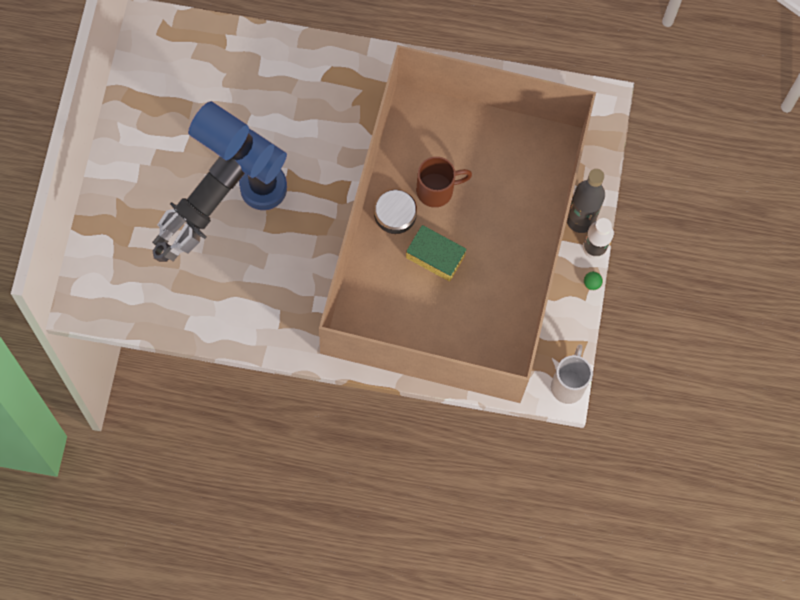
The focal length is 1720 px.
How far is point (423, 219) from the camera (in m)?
3.436
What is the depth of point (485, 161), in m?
3.478
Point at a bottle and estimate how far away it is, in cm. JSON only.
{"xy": [598, 239], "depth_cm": 333.1}
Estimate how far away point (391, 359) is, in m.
3.260
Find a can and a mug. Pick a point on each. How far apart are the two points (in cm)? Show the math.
Can: pixel (395, 211), depth ≈ 340.2 cm
Mug: pixel (571, 378), depth ≈ 334.2 cm
Difference in the image plane ≈ 47.3 cm
Depth difference = 340.2 - 334.2 = 6.0 cm
Total distance = √(difference in the image plane² + depth difference²) = √(47.3² + 6.0²) = 47.7 cm
